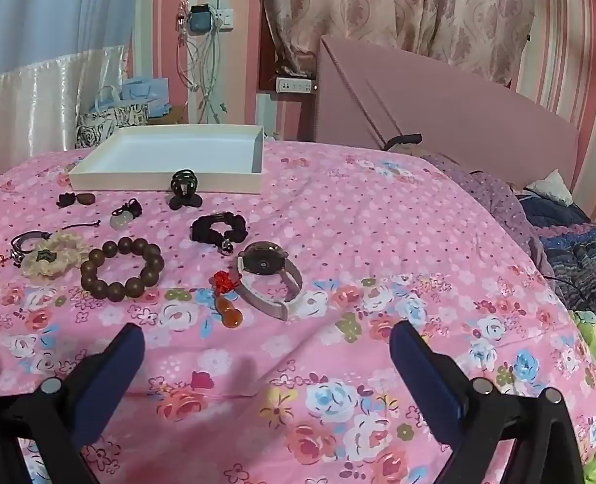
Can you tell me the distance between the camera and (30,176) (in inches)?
16.06

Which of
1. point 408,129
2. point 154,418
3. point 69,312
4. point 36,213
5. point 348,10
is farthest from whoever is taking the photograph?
point 408,129

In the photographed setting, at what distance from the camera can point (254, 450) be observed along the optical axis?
0.162m

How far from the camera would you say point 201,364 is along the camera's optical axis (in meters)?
0.212

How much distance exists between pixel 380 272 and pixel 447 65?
1.283 m

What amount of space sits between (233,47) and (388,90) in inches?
25.69

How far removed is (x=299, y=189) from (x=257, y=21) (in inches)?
36.34

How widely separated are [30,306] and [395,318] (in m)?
0.375

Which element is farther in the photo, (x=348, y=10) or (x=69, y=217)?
(x=348, y=10)

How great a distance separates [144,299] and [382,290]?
0.239 metres

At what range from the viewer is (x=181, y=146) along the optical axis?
0.564 meters

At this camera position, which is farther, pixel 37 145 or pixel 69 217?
pixel 37 145

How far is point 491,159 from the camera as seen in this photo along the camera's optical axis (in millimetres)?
1301

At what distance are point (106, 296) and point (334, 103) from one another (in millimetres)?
1069

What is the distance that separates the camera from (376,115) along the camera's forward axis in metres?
1.116

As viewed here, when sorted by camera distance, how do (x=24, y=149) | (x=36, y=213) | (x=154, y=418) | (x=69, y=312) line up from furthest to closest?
(x=24, y=149) > (x=36, y=213) > (x=69, y=312) > (x=154, y=418)

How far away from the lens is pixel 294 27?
958 millimetres

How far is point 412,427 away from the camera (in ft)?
0.610

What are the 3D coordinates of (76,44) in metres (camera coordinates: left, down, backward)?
(0.548, -0.510, -0.473)

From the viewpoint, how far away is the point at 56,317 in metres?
0.213

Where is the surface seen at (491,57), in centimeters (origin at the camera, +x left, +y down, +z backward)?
(-103.4, -92.7, -107.1)

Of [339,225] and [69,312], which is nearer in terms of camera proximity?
[69,312]

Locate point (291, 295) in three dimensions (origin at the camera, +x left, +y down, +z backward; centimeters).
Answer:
(0.6, 5.2, -28.6)
